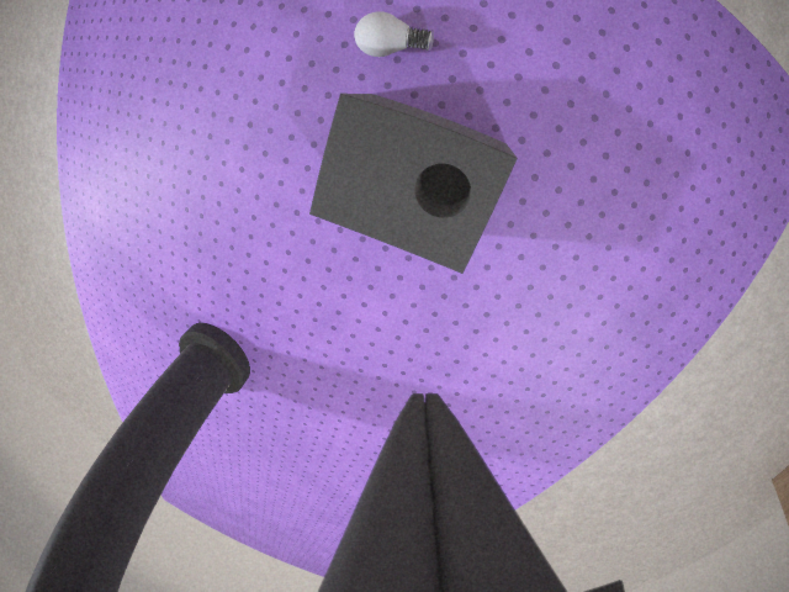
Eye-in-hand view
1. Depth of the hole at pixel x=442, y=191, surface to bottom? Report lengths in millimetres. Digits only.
23
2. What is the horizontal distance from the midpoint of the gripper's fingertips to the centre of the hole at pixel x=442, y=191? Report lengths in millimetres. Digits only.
48
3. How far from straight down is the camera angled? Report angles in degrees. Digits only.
34
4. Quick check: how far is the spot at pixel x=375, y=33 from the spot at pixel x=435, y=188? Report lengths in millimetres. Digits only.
96
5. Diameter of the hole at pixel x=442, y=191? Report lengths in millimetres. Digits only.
28
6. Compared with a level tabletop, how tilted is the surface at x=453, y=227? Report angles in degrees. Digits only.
0
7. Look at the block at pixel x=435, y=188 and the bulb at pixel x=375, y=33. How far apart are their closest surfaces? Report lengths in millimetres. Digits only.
24
